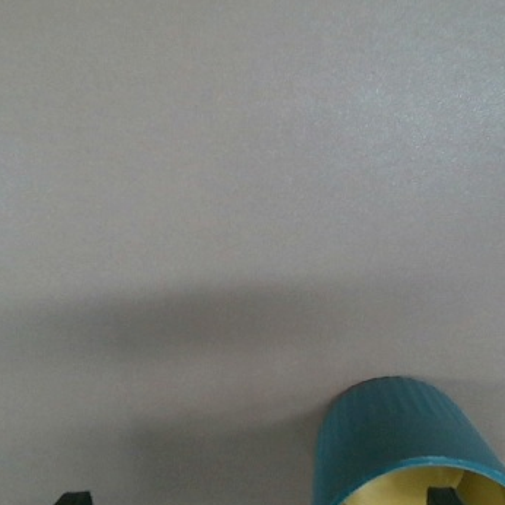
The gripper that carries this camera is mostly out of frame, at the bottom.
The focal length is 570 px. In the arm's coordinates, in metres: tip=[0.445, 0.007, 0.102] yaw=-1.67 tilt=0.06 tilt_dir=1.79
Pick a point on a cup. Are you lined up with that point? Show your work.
Cup: at (400, 440)
Going straight down, the gripper lands at: (286, 391)
Gap right in the image ≈ 0.044 m
Gap up in the image ≈ 0.006 m (as if seen from straight overhead; perspective puts the point's pixel below the landing spot)
Image right, in the arm's axes = (cos(yaw), sin(yaw)) = (cos(-1.67), sin(-1.67)) = (-0.099, -0.995)
Image up, in the arm's axes = (-sin(yaw), cos(yaw)) = (0.995, -0.099)
Move = gap right × image right + gap up × image up = 0.044 × (-0.099, -0.995) + 0.006 × (0.995, -0.099) = (0.002, -0.044) m
New position = tip + move = (0.445, 0.007) + (0.002, -0.044) = (0.447, -0.037) m
Distance to move = √(0.002² + (-0.044)²) = 0.044 m
Lined up (within 0.02 m)? 0.044 ≥ 0.02, so no
